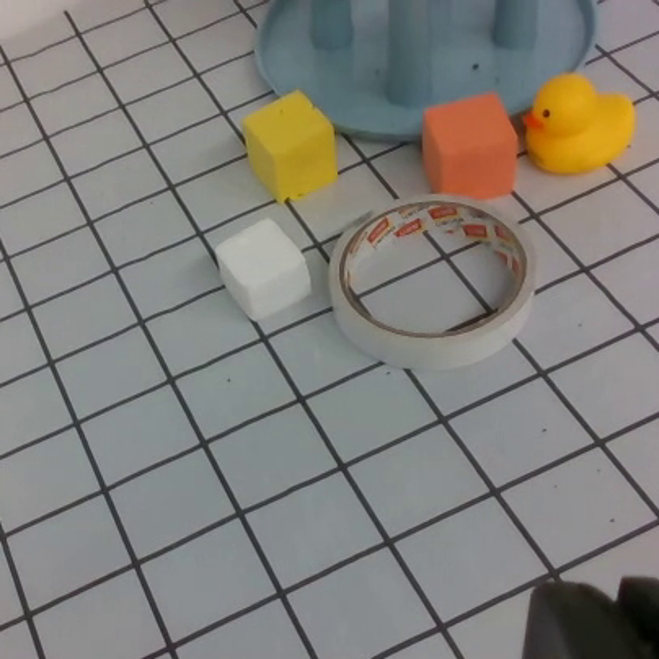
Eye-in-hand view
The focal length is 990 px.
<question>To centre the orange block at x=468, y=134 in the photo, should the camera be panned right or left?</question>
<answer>right</answer>
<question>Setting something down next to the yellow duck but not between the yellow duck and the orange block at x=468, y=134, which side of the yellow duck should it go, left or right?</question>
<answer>right</answer>
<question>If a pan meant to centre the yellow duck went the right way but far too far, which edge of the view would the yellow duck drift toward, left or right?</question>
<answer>left</answer>
